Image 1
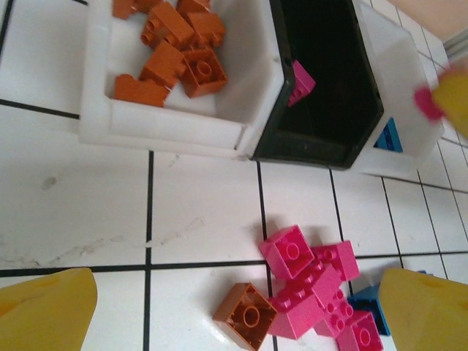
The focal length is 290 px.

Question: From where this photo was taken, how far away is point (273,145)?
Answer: Approximately 22.9 cm.

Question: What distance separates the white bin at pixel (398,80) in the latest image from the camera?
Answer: Approximately 35.9 cm.

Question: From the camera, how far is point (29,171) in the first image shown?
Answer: Approximately 17.2 cm.

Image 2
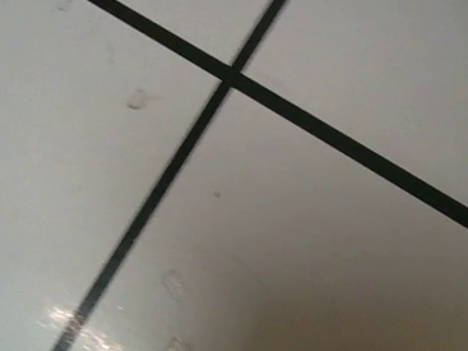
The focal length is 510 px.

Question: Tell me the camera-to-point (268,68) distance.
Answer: Approximately 12.3 cm.

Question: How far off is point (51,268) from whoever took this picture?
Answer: Approximately 13.0 cm.

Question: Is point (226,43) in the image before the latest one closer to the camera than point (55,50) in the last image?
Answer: Nope.

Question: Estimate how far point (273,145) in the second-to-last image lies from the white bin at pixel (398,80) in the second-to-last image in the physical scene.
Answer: Approximately 24.0 cm.

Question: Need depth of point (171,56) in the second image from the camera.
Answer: Approximately 13.0 cm.

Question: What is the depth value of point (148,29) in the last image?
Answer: Approximately 13.2 cm.

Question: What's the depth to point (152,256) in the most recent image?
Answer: Approximately 12.4 cm.

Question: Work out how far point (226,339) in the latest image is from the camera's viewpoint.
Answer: Approximately 11.7 cm.

